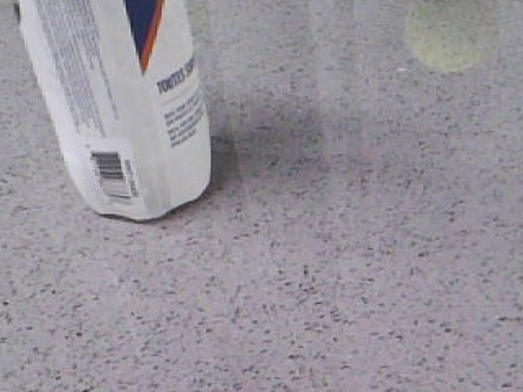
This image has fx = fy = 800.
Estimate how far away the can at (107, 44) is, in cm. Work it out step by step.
Real size ≈ 6.9 cm
Endpoints: (31, 61), (188, 26)
Size in the image = sqrt((188 - 31)^2 + (61 - 26)^2) = 161 px
Depth = focal length * real size / size in the image = 800 * 6.9 / 161 = 34.3 cm
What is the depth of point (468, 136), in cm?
42.3
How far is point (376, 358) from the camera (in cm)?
31.3
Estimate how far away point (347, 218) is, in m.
0.38
